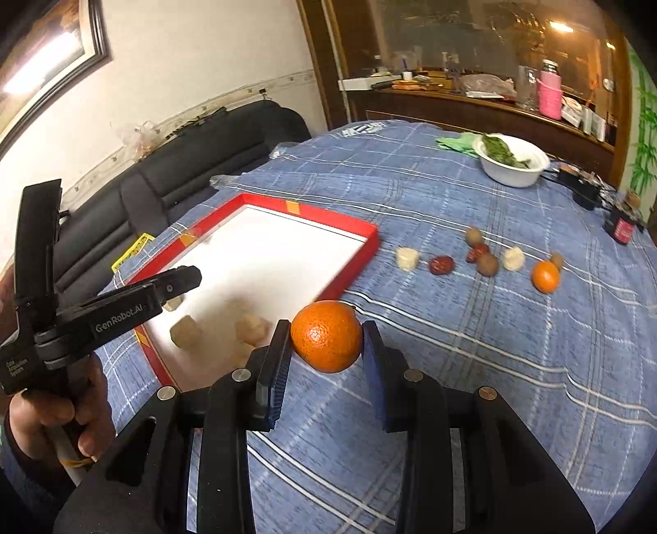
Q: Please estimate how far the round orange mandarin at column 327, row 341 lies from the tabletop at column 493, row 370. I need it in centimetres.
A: 15.3 centimetres
